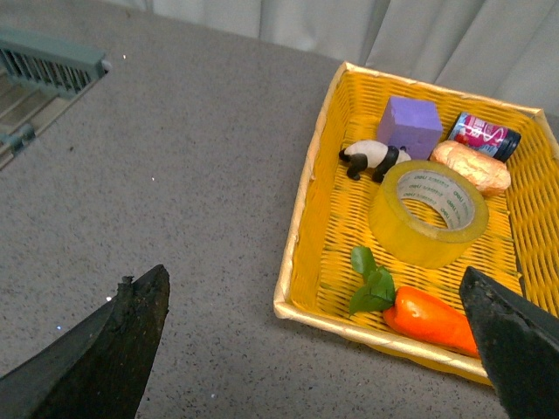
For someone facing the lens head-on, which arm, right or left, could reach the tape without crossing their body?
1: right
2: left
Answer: 2
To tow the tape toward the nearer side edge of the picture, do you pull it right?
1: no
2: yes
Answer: 2
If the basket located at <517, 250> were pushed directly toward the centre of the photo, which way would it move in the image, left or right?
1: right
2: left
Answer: 2
